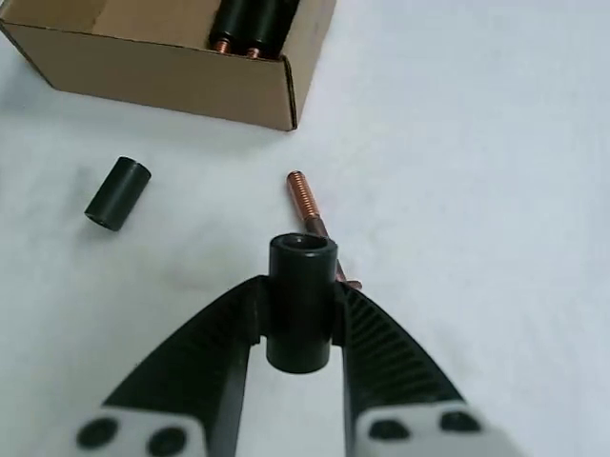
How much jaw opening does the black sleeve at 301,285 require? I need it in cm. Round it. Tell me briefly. The real width of the black sleeve at 301,285 is roughly 2 centimetres.
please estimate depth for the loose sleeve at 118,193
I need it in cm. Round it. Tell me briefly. The range from the camera to the loose sleeve at 118,193 is 21 centimetres.
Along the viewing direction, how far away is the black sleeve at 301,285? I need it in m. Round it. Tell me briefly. In this image, the depth of the black sleeve at 301,285 is roughly 0.12 metres.
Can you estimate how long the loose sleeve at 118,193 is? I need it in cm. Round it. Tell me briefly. Measured end to end, the loose sleeve at 118,193 is approximately 4 centimetres.
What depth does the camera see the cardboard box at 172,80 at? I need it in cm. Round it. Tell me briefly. The camera sees the cardboard box at 172,80 at a depth of 22 centimetres.
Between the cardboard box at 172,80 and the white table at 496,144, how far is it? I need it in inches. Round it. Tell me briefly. The distance from the white table at 496,144 to the cardboard box at 172,80 is 7 inches.
